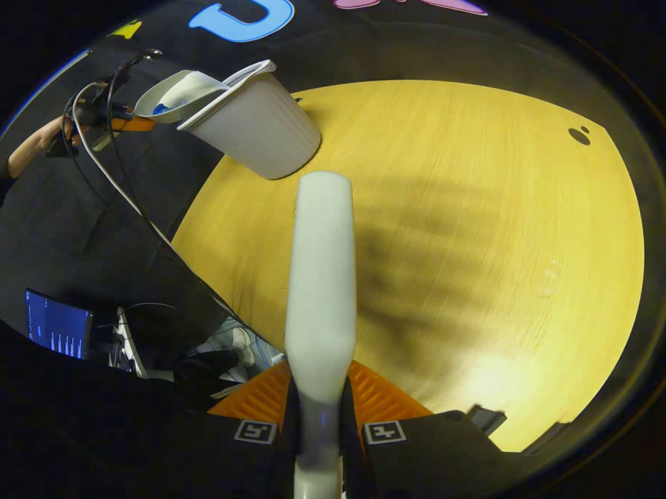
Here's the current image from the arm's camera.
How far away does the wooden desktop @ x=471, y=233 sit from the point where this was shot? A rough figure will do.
approx. 27 centimetres
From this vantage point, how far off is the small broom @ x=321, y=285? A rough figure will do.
approx. 10 centimetres
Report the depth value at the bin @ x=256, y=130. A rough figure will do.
approx. 34 centimetres
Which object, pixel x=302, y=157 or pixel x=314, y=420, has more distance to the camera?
pixel x=302, y=157
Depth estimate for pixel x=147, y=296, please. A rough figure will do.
approx. 89 centimetres
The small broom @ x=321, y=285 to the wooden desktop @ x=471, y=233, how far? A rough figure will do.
approx. 26 centimetres
